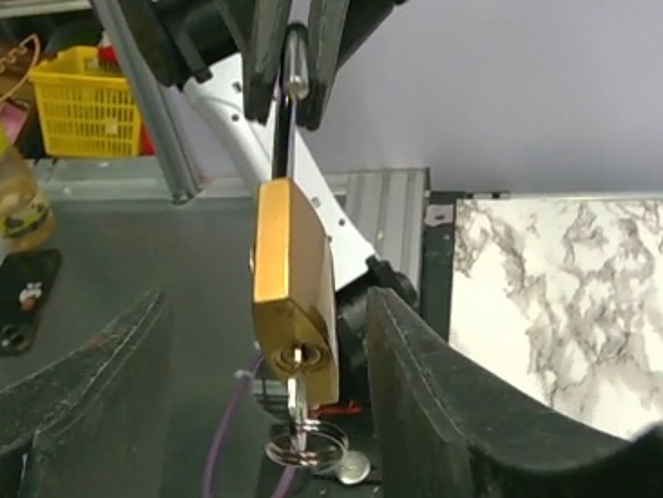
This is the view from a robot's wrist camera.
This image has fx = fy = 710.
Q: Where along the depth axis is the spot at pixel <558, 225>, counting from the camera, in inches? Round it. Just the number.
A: 30
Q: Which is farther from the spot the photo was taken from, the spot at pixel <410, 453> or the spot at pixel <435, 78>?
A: spot at pixel <435, 78>
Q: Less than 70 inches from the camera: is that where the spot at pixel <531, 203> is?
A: Yes.
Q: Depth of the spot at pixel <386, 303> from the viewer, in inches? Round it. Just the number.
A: 5
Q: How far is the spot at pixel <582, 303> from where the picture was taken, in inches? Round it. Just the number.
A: 27
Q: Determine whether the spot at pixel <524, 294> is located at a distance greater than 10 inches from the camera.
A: Yes.
